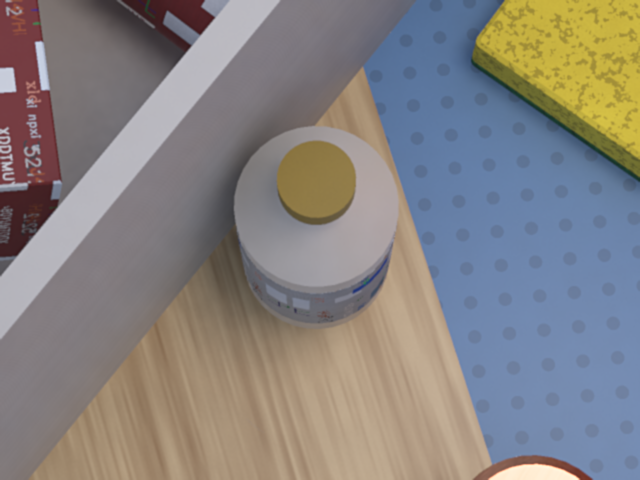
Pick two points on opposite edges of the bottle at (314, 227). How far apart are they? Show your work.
Actual size: about 6.3 cm
Opposite edges: (237, 227), (395, 227)
Size in the image = 395 - 237 = 158 px
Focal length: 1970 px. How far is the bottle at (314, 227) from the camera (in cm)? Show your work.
Distance = focal length * actual size / size in the image = 1970 * 6.3 / 158 = 78.6 cm
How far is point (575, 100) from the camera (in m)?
0.867
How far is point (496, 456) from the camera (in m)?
0.867
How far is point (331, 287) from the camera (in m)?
0.782
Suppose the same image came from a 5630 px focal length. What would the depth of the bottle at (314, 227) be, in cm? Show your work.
Distance = focal length * actual size / size in the image = 5630 * 6.3 / 158 = 224.5 cm
